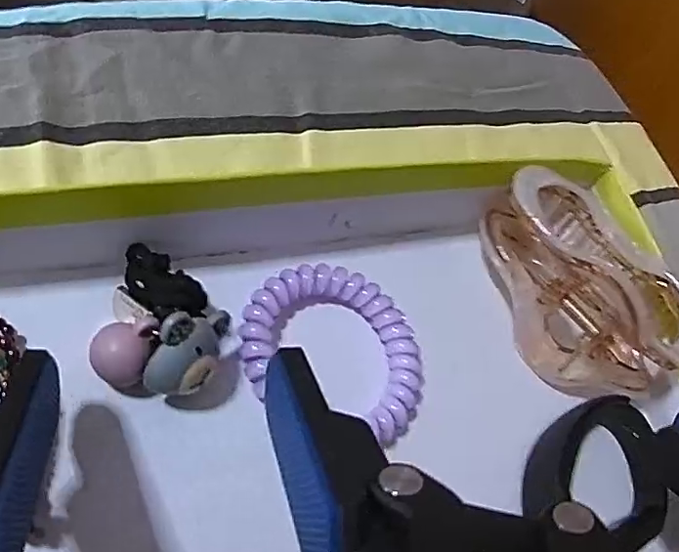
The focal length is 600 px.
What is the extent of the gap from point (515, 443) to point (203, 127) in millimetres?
143

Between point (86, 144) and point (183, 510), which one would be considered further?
point (86, 144)

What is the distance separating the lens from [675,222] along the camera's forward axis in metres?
0.284

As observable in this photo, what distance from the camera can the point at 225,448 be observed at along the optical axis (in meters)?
0.141

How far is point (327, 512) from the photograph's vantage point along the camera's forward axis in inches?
3.13

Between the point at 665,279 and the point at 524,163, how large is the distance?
67 millimetres

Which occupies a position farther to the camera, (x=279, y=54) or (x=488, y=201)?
(x=279, y=54)

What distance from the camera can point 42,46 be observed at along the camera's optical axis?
0.585 feet

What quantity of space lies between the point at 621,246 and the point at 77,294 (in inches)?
6.80

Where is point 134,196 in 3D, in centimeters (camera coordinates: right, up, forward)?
(-4.8, 1.8, 13.4)

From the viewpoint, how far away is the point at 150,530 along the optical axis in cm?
12.5

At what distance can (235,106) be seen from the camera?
200 mm

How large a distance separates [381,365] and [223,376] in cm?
4.7

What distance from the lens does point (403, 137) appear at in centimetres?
22.6

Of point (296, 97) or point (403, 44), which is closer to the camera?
point (296, 97)

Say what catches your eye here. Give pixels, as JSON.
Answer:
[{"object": "purple spiral tie", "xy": [330, 350]}]

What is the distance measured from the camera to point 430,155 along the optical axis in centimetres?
22.6

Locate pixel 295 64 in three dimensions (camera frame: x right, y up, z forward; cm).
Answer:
(-1.5, 8.1, 22.2)
